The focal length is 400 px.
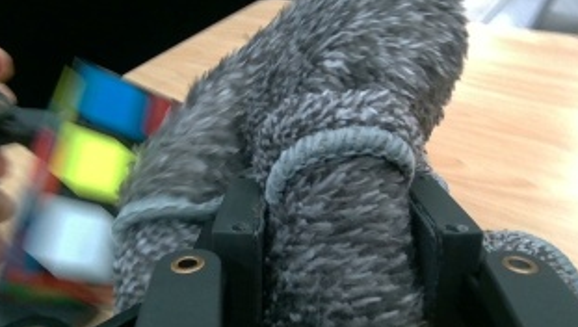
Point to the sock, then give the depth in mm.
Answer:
(341, 184), 77 mm

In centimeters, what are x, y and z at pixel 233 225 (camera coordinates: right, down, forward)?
(-1.0, 1.2, 7.5)

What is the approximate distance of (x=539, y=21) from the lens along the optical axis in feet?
5.02

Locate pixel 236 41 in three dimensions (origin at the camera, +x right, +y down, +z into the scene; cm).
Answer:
(-7.1, -16.6, 55.6)

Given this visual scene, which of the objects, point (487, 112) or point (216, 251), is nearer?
point (216, 251)

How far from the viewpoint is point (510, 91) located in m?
0.37

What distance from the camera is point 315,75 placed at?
89 mm

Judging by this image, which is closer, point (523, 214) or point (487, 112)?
point (523, 214)

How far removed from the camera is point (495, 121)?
0.34 meters

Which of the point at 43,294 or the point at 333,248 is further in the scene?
the point at 43,294

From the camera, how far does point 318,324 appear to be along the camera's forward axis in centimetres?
7.3

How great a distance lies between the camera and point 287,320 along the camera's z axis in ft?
0.25

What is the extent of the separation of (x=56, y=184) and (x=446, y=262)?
0.12 metres

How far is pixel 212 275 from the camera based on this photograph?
0.218 feet

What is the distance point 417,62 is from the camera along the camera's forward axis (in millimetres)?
89

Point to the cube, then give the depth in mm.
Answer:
(84,184), 140 mm

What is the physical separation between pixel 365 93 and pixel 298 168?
2.1 cm

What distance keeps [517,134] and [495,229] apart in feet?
0.35

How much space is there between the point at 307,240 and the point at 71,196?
0.10 m
